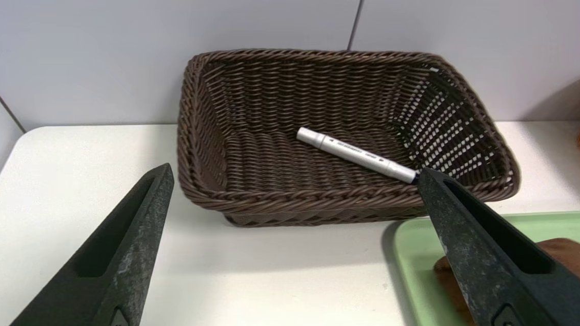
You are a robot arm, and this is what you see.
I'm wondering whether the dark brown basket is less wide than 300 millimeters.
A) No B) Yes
B) Yes
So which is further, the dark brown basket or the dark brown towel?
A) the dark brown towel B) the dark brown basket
B) the dark brown basket
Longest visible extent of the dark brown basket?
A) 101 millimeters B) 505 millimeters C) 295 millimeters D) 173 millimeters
C) 295 millimeters
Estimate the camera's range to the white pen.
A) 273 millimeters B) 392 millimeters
B) 392 millimeters
